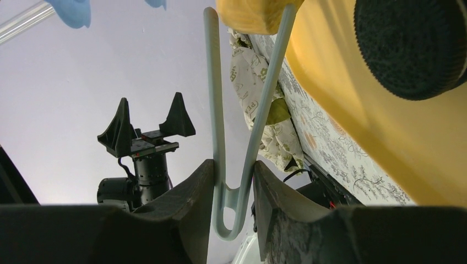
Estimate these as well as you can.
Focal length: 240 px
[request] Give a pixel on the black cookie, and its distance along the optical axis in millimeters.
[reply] (410, 47), 74 mm
